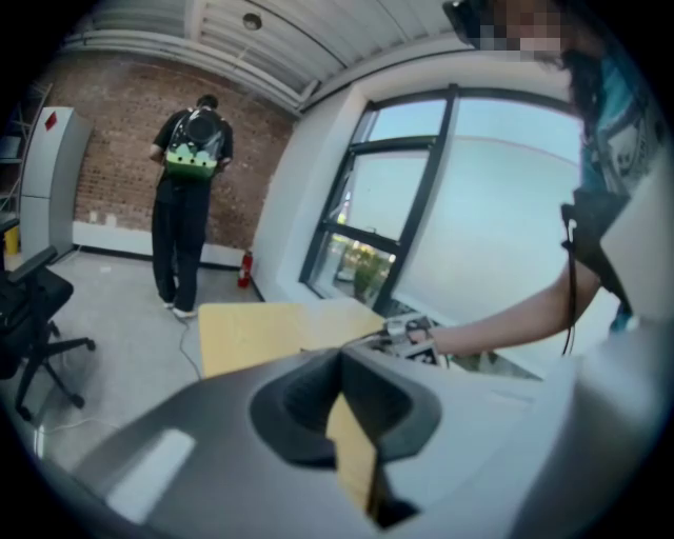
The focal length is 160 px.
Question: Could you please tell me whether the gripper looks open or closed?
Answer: Closed, or nearly so

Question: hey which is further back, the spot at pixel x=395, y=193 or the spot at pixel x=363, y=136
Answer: spot at pixel x=363, y=136

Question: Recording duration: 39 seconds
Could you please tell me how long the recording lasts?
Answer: The recording lasts 39 seconds.

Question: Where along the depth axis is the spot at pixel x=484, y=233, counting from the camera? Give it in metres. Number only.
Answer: 0.73

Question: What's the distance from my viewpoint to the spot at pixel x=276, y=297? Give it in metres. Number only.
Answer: 1.47

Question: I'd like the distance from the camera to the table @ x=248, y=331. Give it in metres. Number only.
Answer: 0.32

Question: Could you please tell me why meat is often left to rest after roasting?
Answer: Resting helps the meat keep its juices when it is cut.

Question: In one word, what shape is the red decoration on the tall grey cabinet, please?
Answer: Diamond

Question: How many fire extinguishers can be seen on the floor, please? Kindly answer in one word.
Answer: One

